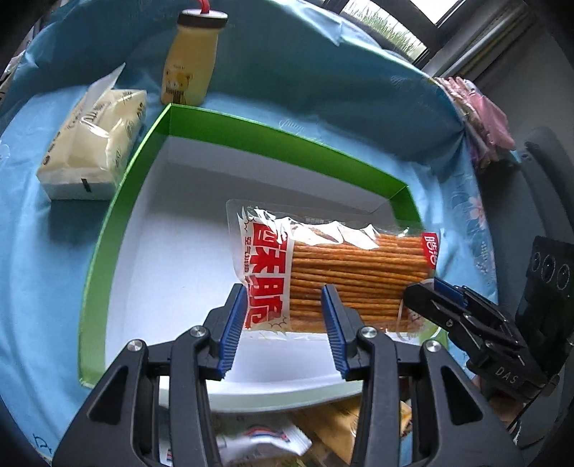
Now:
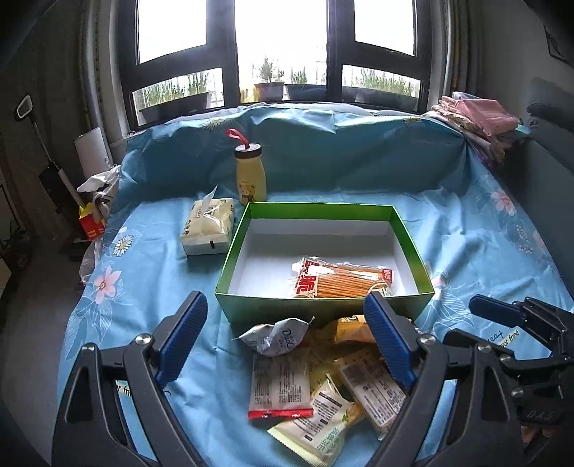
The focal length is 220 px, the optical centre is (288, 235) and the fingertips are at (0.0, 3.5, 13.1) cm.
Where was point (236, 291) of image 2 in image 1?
[123, 297]
